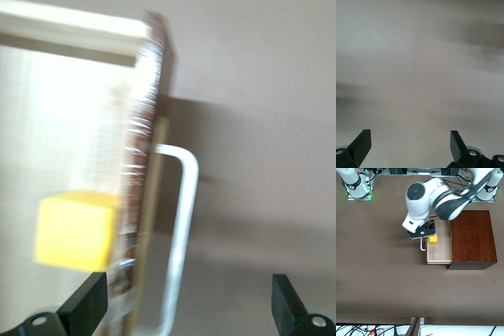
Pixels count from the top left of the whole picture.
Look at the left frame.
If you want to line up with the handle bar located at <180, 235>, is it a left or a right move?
left
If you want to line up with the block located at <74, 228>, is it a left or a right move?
left
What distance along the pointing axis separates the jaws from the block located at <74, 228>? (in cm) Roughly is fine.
4 centimetres
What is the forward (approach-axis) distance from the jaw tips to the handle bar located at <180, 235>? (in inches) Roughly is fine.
3 inches
